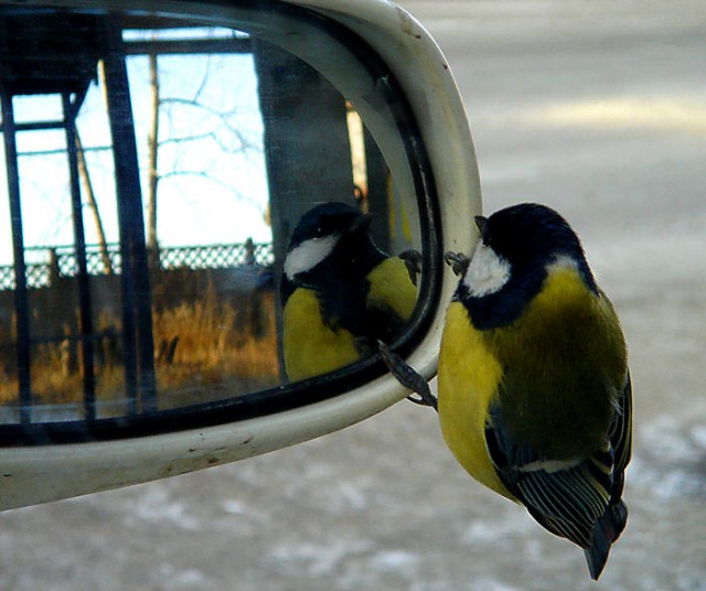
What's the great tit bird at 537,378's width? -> 6.4 cm
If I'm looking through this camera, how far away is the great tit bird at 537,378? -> 55.2 cm
